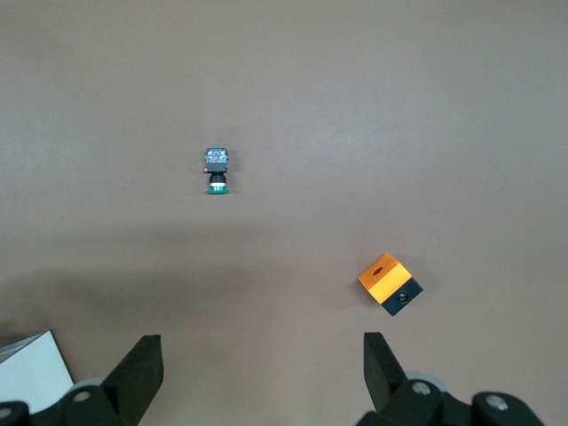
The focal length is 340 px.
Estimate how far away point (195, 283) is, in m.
0.644
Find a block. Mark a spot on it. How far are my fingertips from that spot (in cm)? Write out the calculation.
Where the fingertips would meet: pixel (263, 339), depth ≈ 16.4 cm
Block: pixel (387, 280), depth ≈ 57.5 cm
Forward = object depth − fingertip depth = 57.5 − 16.4 = 41.1 cm
Right of the fingertips ≈ 18.1 cm
Down from the fingertips ≈ 5.0 cm
Straight-line distance = √(forward² + right² + down²) = √(41.1² + 18.1² + 5.0²) = 45.2 cm
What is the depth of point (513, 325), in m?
0.672
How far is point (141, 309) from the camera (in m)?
0.646
